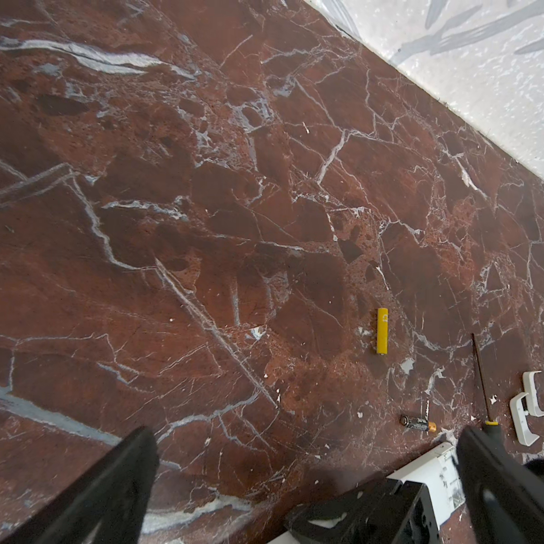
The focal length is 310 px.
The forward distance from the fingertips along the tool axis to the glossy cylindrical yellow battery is 200 mm.
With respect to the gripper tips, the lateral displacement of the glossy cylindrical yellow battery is 81 mm right.
